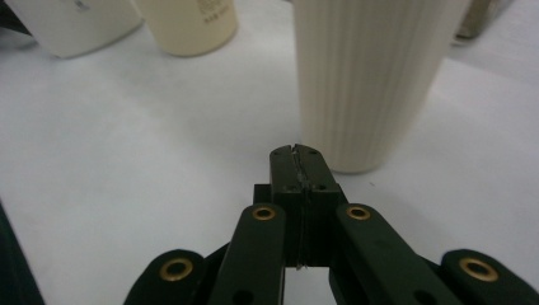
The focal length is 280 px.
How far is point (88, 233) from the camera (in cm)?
15.8
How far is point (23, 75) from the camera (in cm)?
26.5
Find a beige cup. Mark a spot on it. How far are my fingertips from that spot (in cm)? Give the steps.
Where the fingertips would meet: at (290, 173), depth ≈ 11.2 cm
Beige cup: at (191, 24), depth ≈ 21.7 cm
Ahead = object depth - fingertip depth = 21.7 - 11.2 = 10.5 cm
Right of the fingertips ≈ -7.0 cm
Down from the fingertips ≈ -11.0 cm
Total distance = √(ahead² + right² + down²) = √(10.5² + (-7.0)² + (-11.0)²) = 16.7 cm
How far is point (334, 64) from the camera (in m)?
0.104
